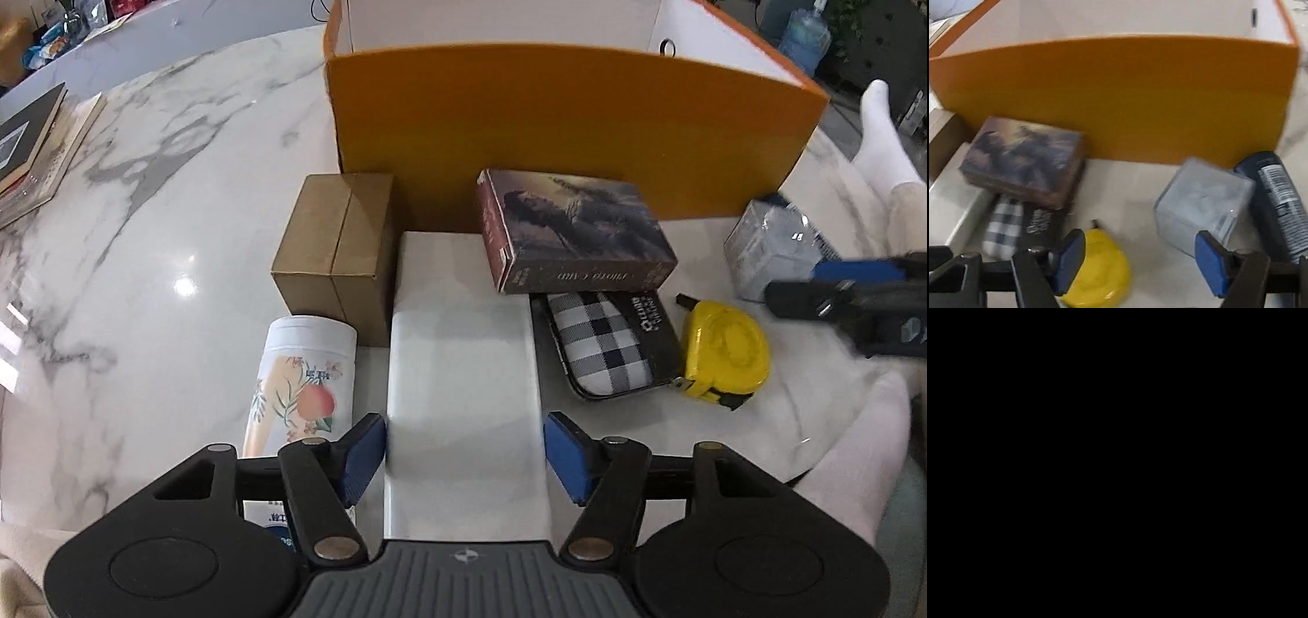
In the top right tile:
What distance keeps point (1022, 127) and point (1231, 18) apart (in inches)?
10.81

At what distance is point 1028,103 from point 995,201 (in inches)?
3.51

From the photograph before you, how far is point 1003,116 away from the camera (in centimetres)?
24.8

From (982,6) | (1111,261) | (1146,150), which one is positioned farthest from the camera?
(982,6)

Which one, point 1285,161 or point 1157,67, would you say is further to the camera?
point 1285,161

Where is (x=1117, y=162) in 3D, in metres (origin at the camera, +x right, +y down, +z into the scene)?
(-0.001, 0.007, 0.259)

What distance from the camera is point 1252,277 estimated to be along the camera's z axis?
7.5 centimetres

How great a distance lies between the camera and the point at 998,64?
20.2 cm

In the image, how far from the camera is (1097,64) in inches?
7.23

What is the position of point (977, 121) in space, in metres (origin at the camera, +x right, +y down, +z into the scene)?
(-0.131, -0.030, 0.263)

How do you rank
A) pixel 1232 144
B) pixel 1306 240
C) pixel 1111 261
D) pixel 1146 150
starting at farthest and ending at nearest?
pixel 1146 150, pixel 1232 144, pixel 1111 261, pixel 1306 240

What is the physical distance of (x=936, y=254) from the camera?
180 millimetres

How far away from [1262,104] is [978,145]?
209 mm

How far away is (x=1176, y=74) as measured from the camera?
0.577ft

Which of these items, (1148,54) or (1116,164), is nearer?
(1148,54)

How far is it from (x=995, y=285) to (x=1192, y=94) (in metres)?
0.15

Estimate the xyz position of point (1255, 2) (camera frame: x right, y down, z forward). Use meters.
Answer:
(0.153, -0.176, 0.296)

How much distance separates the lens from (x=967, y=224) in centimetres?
21.8

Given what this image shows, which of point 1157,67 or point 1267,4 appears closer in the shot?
point 1157,67

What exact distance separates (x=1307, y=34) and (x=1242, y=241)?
1.100ft

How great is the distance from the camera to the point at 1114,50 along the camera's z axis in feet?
0.56

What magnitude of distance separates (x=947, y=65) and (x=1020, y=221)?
0.14 meters

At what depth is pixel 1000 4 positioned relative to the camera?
0.32m
